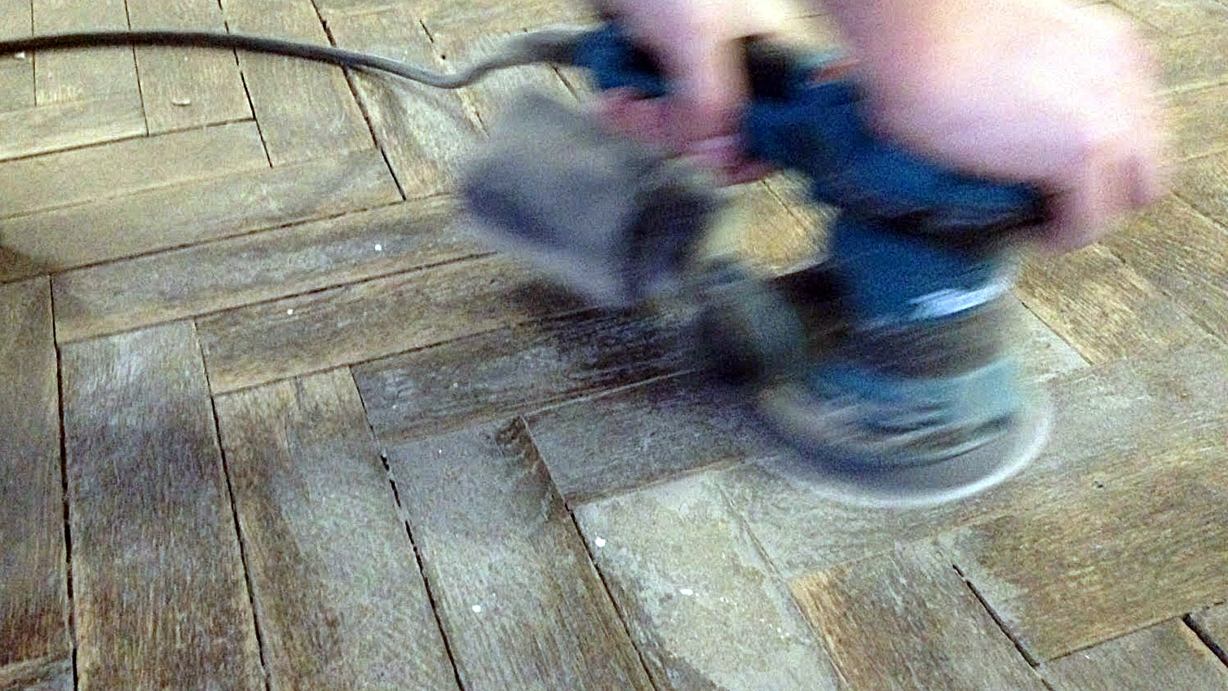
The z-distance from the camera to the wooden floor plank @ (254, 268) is 1072 millimeters.
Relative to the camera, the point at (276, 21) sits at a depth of 1346 millimeters.
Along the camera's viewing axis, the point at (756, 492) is 921 millimeters out.
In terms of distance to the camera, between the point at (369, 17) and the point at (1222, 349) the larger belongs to the point at (369, 17).
